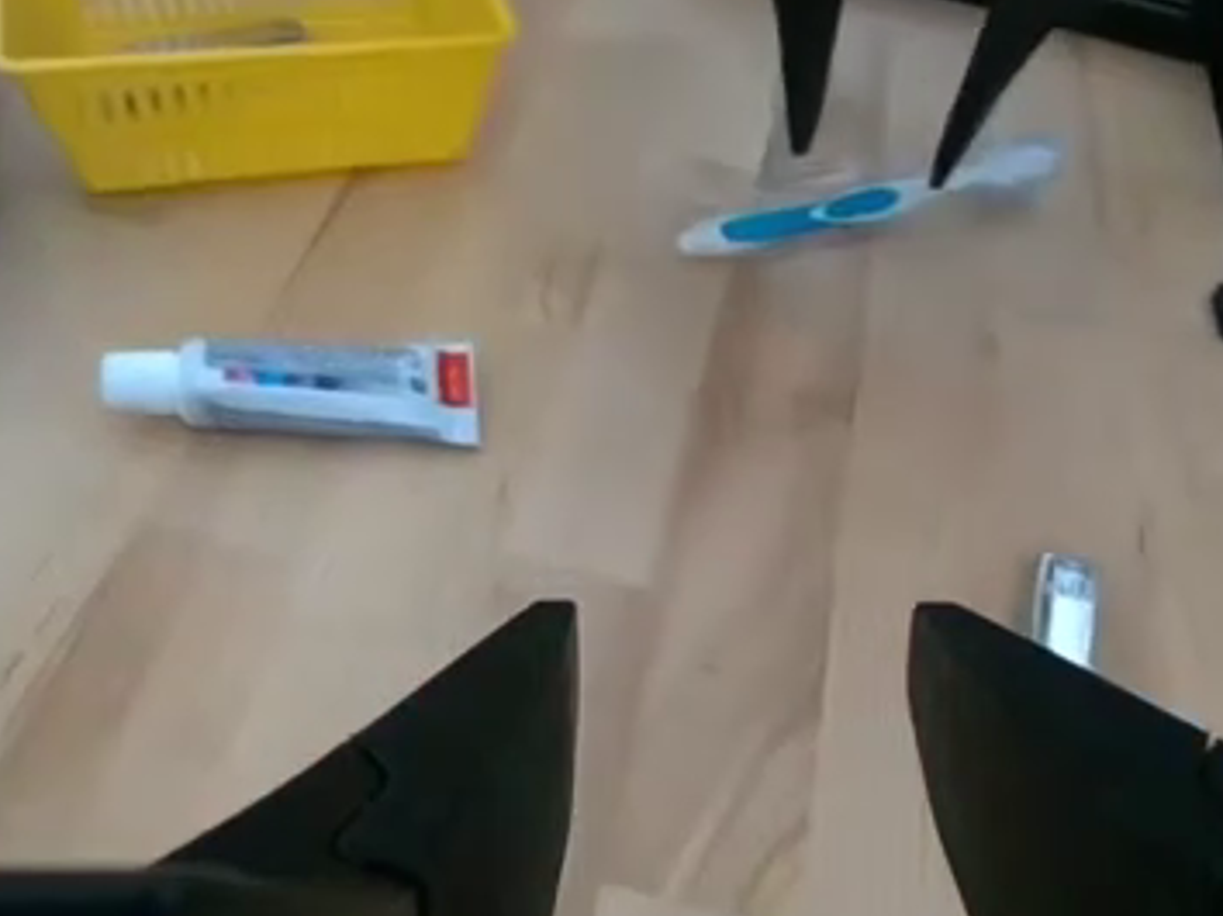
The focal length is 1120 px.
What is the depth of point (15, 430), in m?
0.304
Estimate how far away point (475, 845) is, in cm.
6.9
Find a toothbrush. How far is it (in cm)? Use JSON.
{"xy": [1020, 164], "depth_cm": 42.5}
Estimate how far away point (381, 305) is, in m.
0.352
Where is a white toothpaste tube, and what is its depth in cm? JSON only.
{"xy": [229, 385], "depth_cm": 29.9}
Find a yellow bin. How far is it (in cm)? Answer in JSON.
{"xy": [181, 5], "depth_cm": 41.0}
